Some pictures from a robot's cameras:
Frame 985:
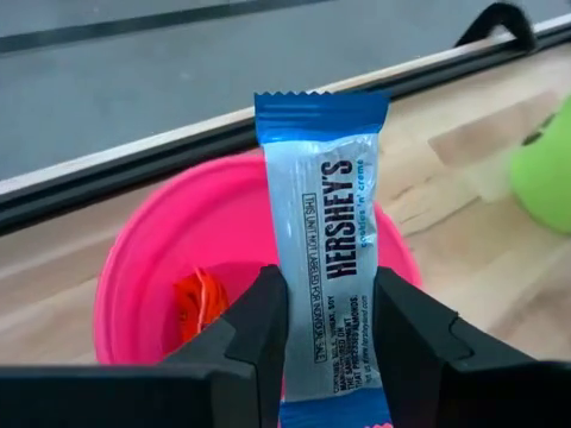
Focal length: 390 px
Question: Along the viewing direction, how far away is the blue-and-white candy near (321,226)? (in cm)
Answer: 9.8

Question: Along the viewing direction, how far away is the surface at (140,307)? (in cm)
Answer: 19.4

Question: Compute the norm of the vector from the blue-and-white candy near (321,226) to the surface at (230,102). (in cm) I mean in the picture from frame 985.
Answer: 137.8

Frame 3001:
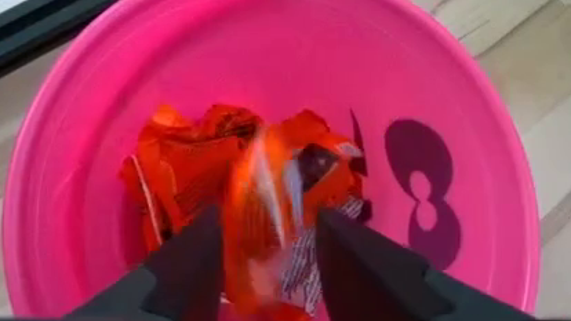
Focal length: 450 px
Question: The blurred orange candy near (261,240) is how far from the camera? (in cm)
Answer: 14.8

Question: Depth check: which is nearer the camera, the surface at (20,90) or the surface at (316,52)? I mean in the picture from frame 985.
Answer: surface at (20,90)

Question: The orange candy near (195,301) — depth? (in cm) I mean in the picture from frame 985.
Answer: 23.4

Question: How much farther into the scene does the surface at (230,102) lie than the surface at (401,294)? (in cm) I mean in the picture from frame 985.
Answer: 131.2

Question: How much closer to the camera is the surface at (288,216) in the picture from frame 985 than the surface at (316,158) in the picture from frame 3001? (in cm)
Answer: 7.4

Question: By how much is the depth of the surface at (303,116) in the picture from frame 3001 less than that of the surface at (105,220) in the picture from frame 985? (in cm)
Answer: 9.8

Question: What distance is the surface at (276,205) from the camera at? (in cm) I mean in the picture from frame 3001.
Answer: 14.8

